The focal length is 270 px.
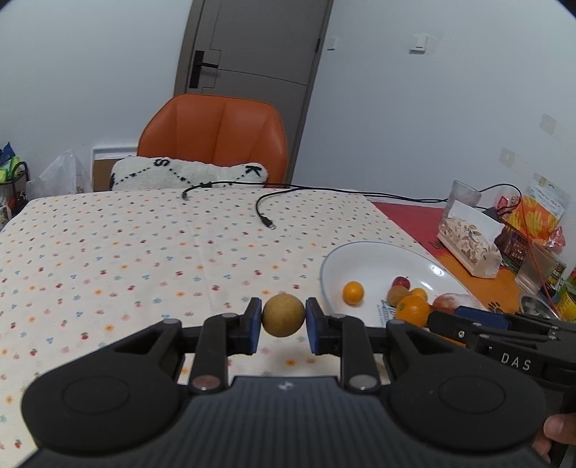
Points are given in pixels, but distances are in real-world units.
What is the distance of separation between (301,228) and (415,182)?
0.80 metres

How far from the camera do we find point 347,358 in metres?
0.07

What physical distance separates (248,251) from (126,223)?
181mm

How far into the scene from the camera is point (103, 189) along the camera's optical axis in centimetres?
130.2

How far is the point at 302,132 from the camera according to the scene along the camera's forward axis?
1749mm

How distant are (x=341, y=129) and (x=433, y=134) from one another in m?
0.61

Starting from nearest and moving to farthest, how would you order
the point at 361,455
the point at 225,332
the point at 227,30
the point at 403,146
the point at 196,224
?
the point at 361,455, the point at 225,332, the point at 196,224, the point at 403,146, the point at 227,30

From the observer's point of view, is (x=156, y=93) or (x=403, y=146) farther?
(x=156, y=93)

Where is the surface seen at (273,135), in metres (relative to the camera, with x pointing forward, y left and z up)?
(0.771, 0.036, 0.318)

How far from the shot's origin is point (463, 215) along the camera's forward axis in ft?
1.53

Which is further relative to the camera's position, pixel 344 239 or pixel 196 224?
pixel 344 239

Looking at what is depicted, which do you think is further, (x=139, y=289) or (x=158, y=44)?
(x=158, y=44)

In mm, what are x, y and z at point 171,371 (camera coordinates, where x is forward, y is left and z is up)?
(75, 37, -43)

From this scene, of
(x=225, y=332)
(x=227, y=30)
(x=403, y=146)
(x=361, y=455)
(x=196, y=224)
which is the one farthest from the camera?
(x=227, y=30)

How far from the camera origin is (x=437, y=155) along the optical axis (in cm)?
87.9

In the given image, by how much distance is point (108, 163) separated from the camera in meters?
1.26

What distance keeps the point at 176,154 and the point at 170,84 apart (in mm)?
853

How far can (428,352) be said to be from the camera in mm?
78

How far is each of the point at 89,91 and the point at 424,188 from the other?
5.909 feet

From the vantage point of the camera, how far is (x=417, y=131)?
0.95m

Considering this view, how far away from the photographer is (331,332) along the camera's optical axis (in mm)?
105

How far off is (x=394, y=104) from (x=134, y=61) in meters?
1.41

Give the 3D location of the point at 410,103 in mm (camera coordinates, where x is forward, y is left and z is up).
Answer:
(952, -537, 587)
